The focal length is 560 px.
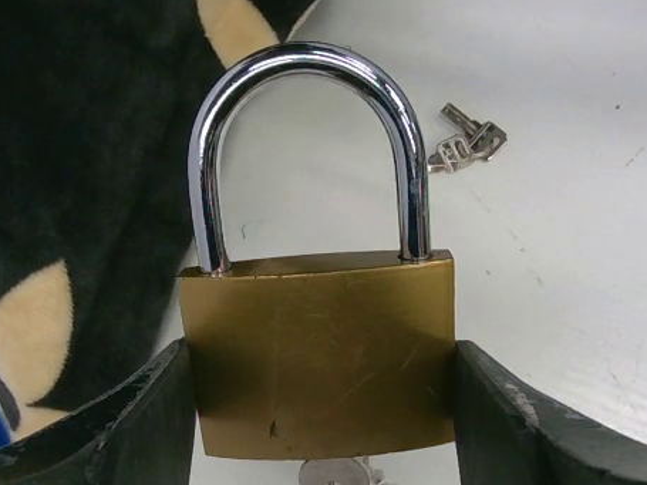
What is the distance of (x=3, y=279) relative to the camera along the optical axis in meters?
0.240

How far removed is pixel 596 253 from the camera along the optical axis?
264 mm

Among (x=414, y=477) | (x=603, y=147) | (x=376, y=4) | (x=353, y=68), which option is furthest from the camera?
(x=376, y=4)

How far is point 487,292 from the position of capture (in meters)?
0.270

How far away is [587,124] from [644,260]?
0.269 feet

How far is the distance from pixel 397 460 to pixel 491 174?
0.155 metres

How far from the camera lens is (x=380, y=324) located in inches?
5.08

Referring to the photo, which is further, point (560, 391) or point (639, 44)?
point (639, 44)

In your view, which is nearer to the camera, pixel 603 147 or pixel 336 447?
pixel 336 447

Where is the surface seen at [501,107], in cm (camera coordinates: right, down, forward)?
(10.0, -7.6, 31.4)

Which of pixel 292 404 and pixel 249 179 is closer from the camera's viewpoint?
pixel 292 404

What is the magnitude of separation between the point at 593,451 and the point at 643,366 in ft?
0.642

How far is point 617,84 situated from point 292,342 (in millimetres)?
264

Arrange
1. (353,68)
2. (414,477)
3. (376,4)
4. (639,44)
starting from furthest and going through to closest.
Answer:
1. (376,4)
2. (639,44)
3. (414,477)
4. (353,68)

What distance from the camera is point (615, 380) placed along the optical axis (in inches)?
9.35

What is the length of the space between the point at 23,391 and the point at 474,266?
0.730ft

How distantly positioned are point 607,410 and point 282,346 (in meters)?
0.176

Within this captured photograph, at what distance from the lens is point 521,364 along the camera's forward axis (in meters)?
0.250

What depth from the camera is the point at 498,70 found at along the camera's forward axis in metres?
0.325

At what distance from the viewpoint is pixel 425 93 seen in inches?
13.04

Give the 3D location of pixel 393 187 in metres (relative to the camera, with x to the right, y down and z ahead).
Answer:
(0.039, -0.030, 0.308)

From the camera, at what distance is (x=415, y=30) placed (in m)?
0.354

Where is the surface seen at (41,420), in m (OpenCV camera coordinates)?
(-0.132, 0.084, 0.257)
